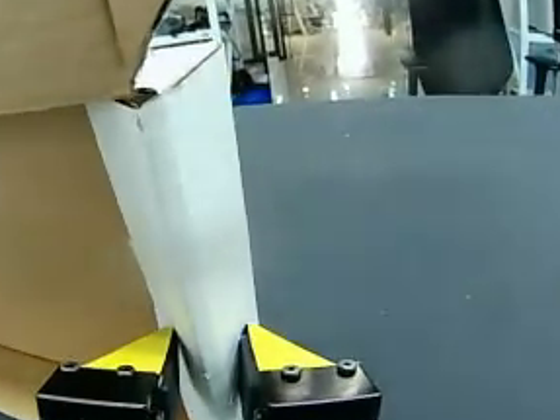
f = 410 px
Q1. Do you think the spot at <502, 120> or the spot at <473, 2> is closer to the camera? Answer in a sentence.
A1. Comparing how far the spot at <502, 120> and the spot at <473, 2> are from the camera, the nearer is the spot at <502, 120>.

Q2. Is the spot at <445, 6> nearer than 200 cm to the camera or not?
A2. Yes

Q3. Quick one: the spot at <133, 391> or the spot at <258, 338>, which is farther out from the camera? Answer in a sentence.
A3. Of the pair the spot at <258, 338> and the spot at <133, 391>, the one farther out is the spot at <258, 338>.

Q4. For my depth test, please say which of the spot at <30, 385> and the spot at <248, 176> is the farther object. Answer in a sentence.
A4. Checking the spot at <30, 385> against the spot at <248, 176>, the farther from the camera turns out to be the spot at <248, 176>.

